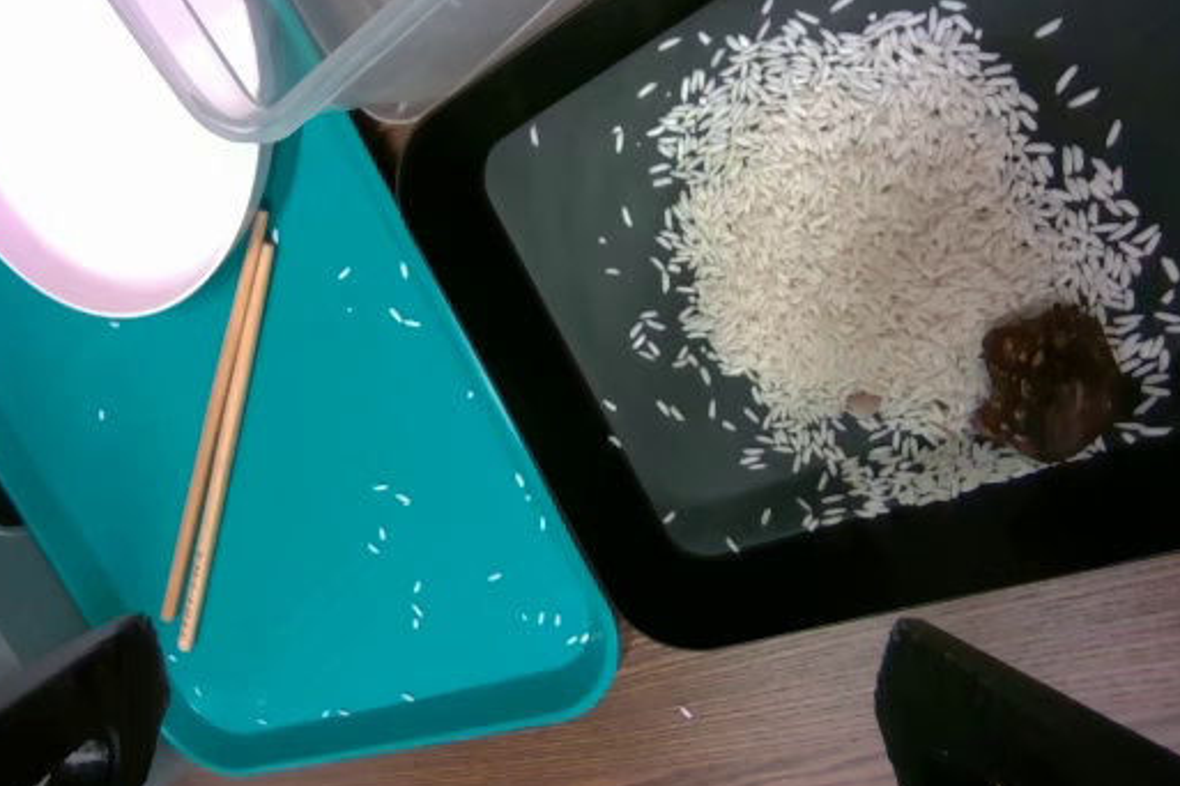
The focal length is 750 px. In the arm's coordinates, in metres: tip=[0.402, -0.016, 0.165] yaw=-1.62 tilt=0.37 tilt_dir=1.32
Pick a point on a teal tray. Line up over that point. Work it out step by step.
Teal tray: at (311, 683)
Where the gripper would land: (705, 322)
Offset right in the picture ≈ -0.178 m
Offset up in the picture ≈ -0.207 m
Picture right, in the arm's axes = (cos(yaw), sin(yaw)) = (cos(-1.62), sin(-1.62)) = (-0.049, -0.999)
Picture up, in the arm's axes = (-sin(yaw), cos(yaw)) = (0.999, -0.049)
Move = offset right × picture right + offset up × picture up = -0.178 × (-0.049, -0.999) + (-0.207) × (0.999, -0.049) = (-0.198, 0.188) m
New position = tip + move = (0.402, -0.016) + (-0.198, 0.188) = (0.204, 0.172) m
Distance to move = √((-0.198)² + 0.188²) = 0.273 m
Already lined up (within 0.02 m)? 0.273 ≥ 0.02, so no
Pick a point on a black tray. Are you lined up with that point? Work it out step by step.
Black tray: at (1151, 499)
Where the gripper would land: (705, 322)
Offset right in the picture ≈ 0.126 m
Offset up in the picture ≈ -0.036 m
Picture right, in the arm's axes = (cos(yaw), sin(yaw)) = (cos(-1.62), sin(-1.62)) = (-0.049, -0.999)
Picture up, in the arm's axes = (-sin(yaw), cos(yaw)) = (0.999, -0.049)
Move = offset right × picture right + offset up × picture up = 0.126 × (-0.049, -0.999) + (-0.036) × (0.999, -0.049) = (-0.042, -0.124) m
New position = tip + move = (0.402, -0.016) + (-0.042, -0.124) = (0.360, -0.140) m
Distance to move = √((-0.042)² + (-0.124)²) = 0.131 m
Lined up (within 0.02 m)? 0.131 ≥ 0.02, so no
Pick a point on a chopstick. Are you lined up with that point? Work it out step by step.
Chopstick: at (261, 217)
Where the gripper would land: (705, 322)
Offset right in the picture ≈ -0.171 m
Offset up in the picture ≈ 0.026 m
Picture right, in the arm's axes = (cos(yaw), sin(yaw)) = (cos(-1.62), sin(-1.62)) = (-0.049, -0.999)
Picture up, in the arm's axes = (-sin(yaw), cos(yaw)) = (0.999, -0.049)
Move = offset right × picture right + offset up × picture up = -0.171 × (-0.049, -0.999) + 0.026 × (0.999, -0.049) = (0.034, 0.170) m
New position = tip + move = (0.402, -0.016) + (0.034, 0.170) = (0.436, 0.154) m
Distance to move = √(0.034² + 0.170²) = 0.173 m
Lined up (within 0.02 m)? 0.173 ≥ 0.02, so no
